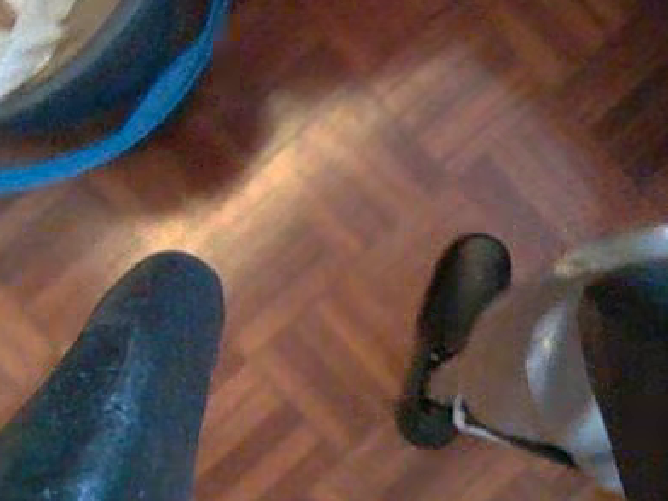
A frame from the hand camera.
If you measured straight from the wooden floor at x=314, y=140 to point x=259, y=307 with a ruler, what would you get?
approximately 6.4 inches
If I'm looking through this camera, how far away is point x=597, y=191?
approximately 25.1 inches
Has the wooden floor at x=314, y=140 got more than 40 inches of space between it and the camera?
no
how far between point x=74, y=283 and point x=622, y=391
approximately 24.3 inches
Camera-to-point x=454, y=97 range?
approximately 25.1 inches
